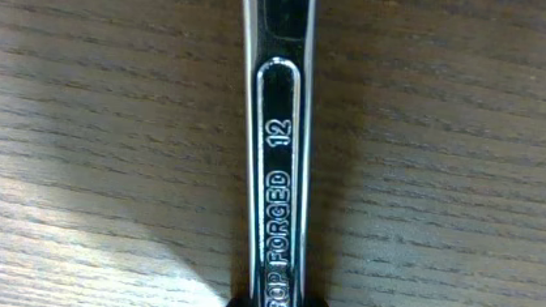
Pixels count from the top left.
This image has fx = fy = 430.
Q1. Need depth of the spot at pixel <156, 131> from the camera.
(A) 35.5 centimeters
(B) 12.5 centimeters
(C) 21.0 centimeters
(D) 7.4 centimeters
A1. D

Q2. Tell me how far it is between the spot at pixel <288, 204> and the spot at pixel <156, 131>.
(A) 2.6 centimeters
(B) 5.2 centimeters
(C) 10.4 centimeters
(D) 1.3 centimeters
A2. A

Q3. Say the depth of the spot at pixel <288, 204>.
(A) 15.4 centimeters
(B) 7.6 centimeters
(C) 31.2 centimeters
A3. B

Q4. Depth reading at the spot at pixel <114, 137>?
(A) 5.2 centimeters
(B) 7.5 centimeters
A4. B

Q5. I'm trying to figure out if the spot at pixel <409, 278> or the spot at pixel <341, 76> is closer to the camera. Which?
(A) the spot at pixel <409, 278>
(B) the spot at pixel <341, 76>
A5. B

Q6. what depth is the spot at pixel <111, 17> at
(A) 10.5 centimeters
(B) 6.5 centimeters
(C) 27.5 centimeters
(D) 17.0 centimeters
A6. B

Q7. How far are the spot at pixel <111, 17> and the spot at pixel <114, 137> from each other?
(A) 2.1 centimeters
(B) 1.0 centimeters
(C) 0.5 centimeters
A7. A

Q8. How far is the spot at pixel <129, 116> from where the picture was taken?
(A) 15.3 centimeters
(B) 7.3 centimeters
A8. B

